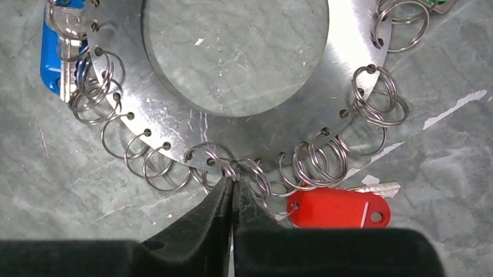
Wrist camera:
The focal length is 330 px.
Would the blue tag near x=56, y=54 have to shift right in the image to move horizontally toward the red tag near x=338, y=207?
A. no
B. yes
B.
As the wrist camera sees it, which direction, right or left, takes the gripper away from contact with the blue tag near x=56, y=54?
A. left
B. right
B.
